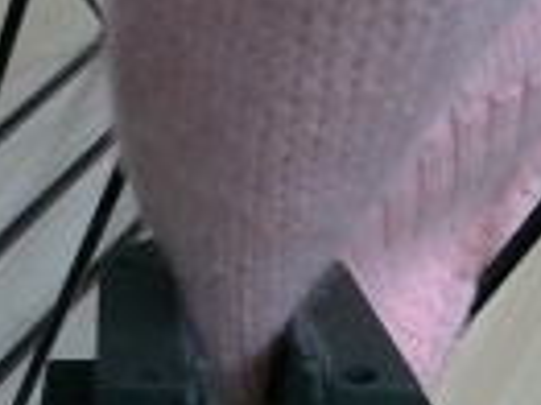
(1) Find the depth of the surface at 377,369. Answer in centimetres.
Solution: Maybe 8.3 centimetres.
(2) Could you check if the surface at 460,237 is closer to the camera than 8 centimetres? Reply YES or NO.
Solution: NO
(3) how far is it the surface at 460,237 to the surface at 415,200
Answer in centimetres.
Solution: roughly 2.4 centimetres
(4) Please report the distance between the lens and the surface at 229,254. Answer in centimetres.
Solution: That's 8.5 centimetres.
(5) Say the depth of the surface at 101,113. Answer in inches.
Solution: I'd estimate 13.2 inches.
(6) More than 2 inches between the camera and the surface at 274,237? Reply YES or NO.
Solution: YES
